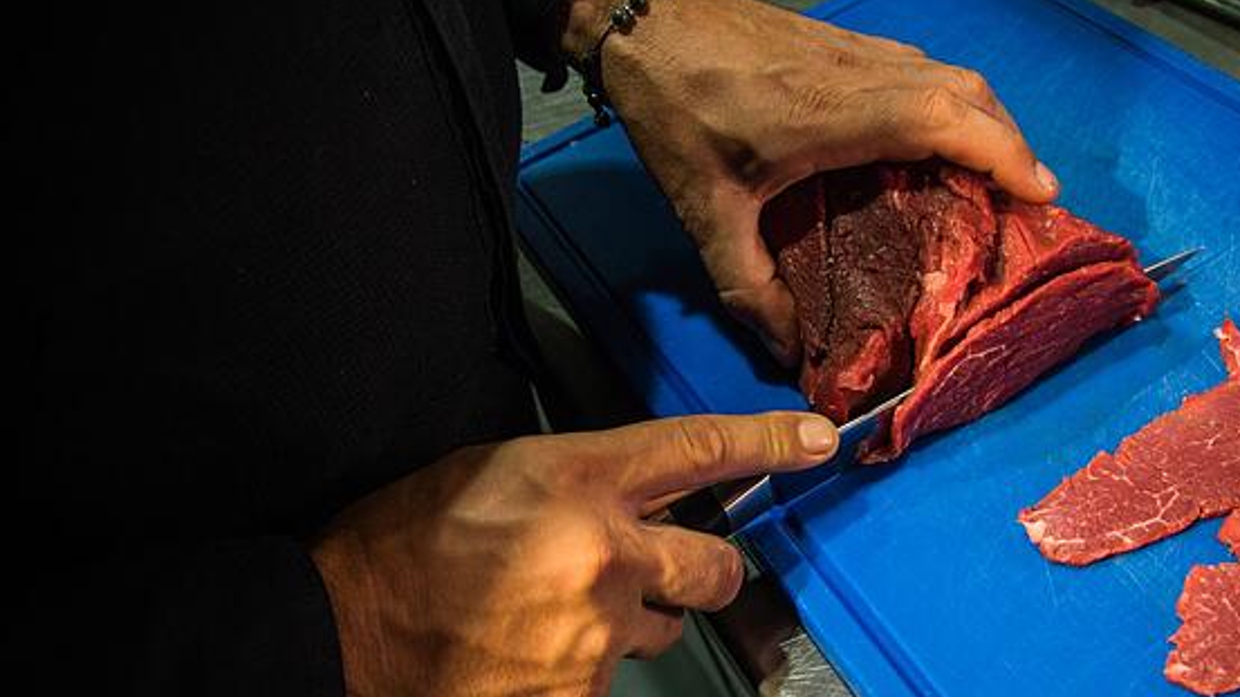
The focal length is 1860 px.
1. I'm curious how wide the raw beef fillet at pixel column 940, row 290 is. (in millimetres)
The raw beef fillet at pixel column 940, row 290: about 103 mm.
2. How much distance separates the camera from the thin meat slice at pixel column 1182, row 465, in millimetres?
It's about 687 mm away.
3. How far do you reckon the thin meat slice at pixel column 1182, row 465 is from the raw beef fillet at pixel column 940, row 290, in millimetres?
Roughly 113 mm.
